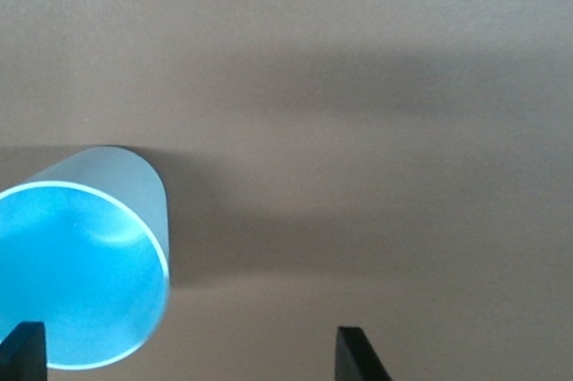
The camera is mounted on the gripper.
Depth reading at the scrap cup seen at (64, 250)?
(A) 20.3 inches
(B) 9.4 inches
(B)
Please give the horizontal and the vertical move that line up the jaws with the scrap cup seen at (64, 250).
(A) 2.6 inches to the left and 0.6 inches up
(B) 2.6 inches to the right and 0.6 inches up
(A)
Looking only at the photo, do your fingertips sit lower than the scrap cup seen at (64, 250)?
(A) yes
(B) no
(A)
